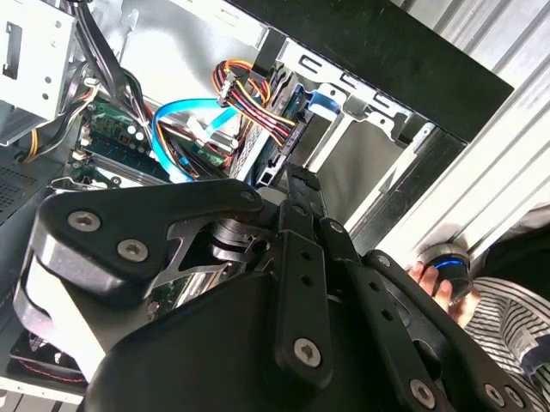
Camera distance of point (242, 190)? about 4.5 inches
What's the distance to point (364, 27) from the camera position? about 6.4 inches
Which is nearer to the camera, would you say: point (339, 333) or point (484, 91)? point (339, 333)
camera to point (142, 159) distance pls about 13.9 inches
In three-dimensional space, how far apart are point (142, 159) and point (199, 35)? about 5.3 inches
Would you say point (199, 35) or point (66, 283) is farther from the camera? point (199, 35)
